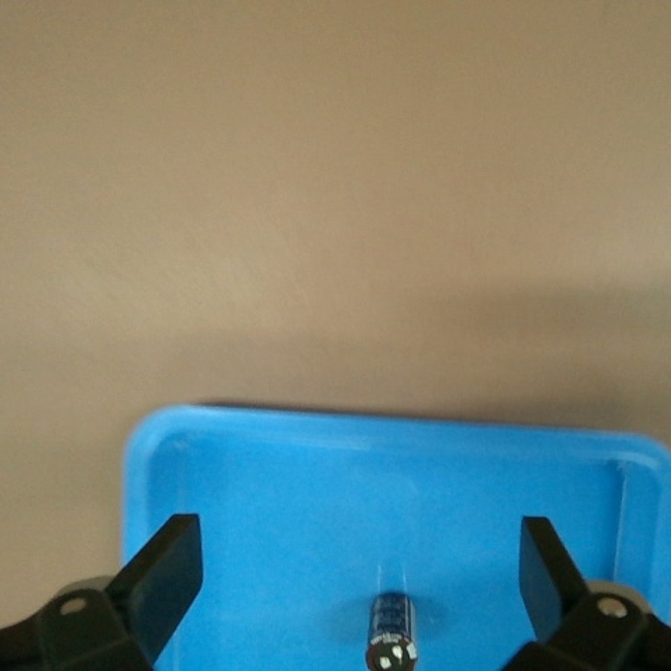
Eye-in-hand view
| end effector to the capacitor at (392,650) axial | 13.5 cm |
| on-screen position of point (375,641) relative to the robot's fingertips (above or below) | below |
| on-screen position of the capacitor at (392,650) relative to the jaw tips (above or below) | below |
